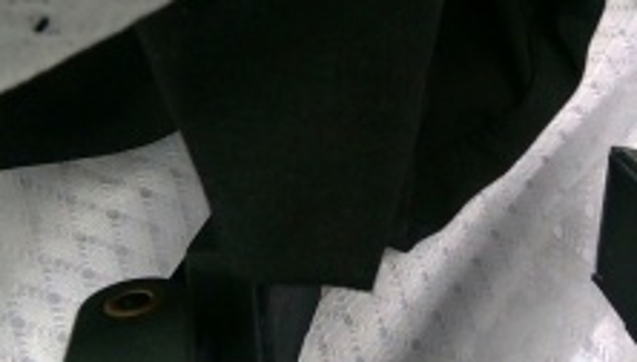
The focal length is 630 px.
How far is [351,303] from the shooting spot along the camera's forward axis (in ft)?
0.43

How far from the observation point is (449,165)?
123 millimetres

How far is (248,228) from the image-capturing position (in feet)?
0.21

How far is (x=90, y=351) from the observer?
0.223 feet

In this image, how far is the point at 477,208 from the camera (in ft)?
0.45

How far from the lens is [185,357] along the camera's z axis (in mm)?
66

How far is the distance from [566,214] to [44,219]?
11.4 centimetres

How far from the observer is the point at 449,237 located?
0.14m

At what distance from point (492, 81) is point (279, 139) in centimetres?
8.0

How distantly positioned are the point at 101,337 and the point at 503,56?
0.317 ft

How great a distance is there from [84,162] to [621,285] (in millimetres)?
112

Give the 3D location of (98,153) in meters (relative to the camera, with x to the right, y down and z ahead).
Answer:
(-0.045, -0.006, 0.140)

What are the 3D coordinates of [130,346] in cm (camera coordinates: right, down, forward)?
(-1.9, 1.7, 6.8)

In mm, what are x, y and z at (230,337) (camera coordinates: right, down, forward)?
(-11, 20, 80)

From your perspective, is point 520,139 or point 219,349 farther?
point 520,139

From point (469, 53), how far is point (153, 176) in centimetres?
7.5

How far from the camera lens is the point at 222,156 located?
0.06 metres

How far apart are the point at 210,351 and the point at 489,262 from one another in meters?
0.08

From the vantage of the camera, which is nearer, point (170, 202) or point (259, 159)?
point (259, 159)

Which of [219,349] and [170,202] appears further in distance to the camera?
[170,202]

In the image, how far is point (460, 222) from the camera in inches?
5.35
